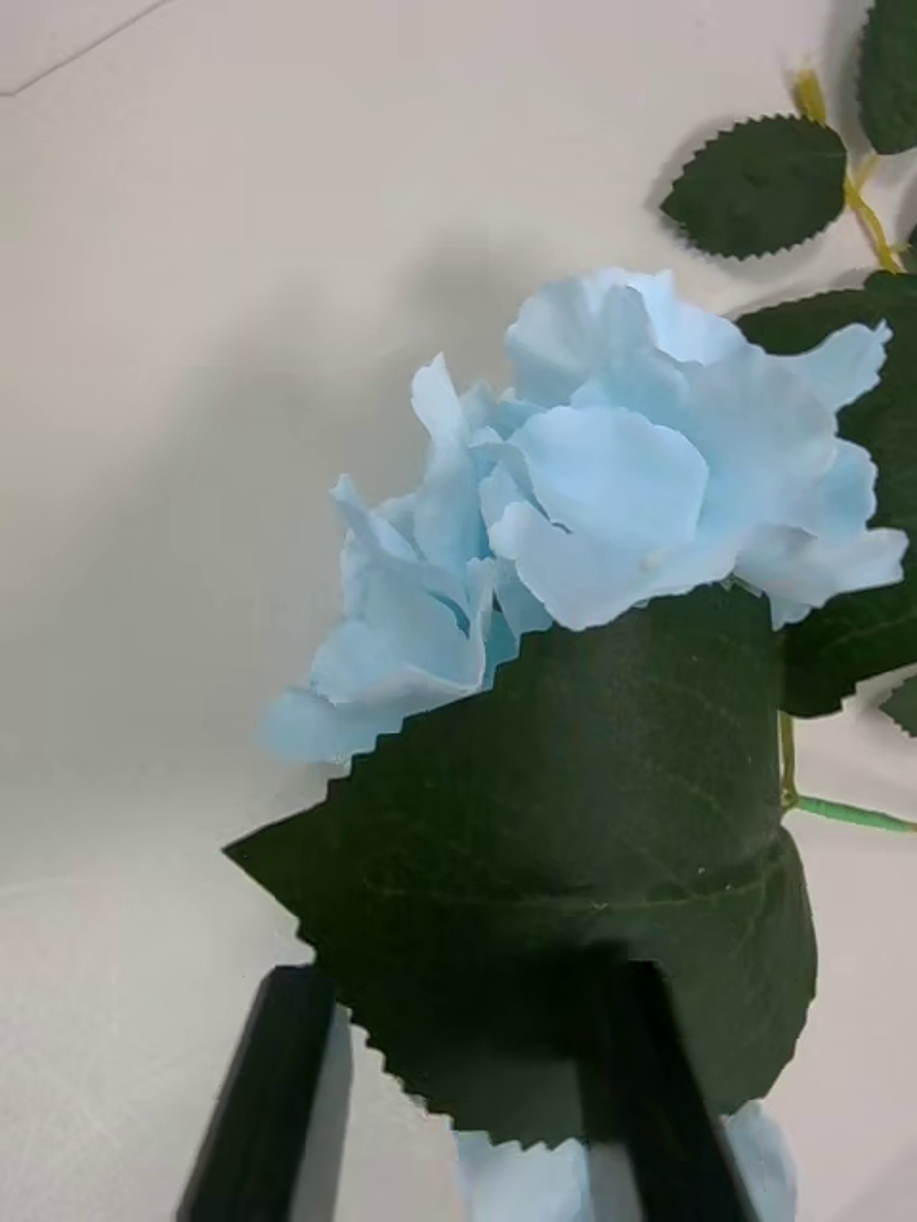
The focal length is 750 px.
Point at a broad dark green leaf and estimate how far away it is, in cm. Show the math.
Pixel: (772, 184)
Edges: (680, 227), (843, 146)
Apparent size = sqrt((843 - 680)**2 + (227 - 146)**2) = 182 px
True size ~ 4.1 cm
Distance from the camera = focal length * true size / apparent size = 750 * 4.1 / 182 = 16.9 cm
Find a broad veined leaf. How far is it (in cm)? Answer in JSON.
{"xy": [889, 41], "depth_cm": 16.9}
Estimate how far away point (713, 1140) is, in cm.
7.6
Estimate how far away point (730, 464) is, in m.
0.104
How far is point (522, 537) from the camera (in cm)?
9.7
